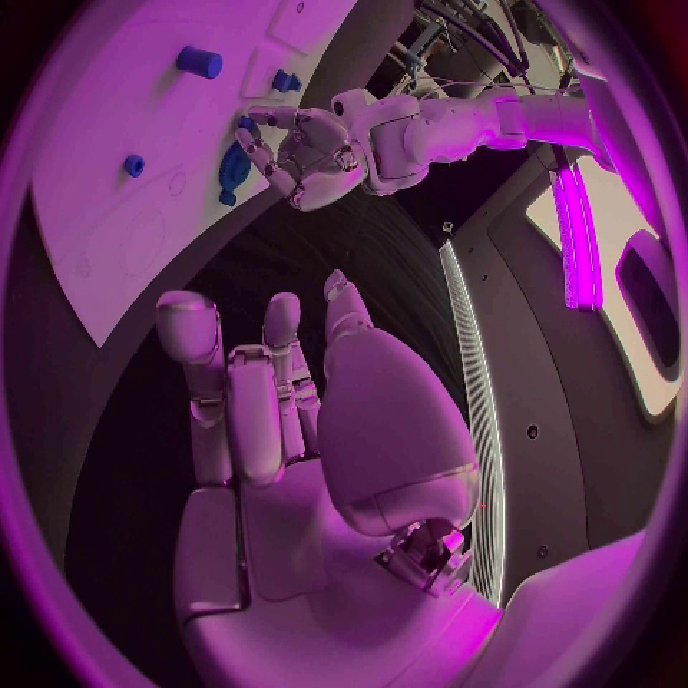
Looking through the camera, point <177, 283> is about 23.7 cm away.
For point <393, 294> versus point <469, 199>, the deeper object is point <469, 199>.
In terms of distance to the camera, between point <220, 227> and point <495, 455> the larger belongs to point <495, 455>.
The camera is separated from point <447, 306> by 204.3 cm.
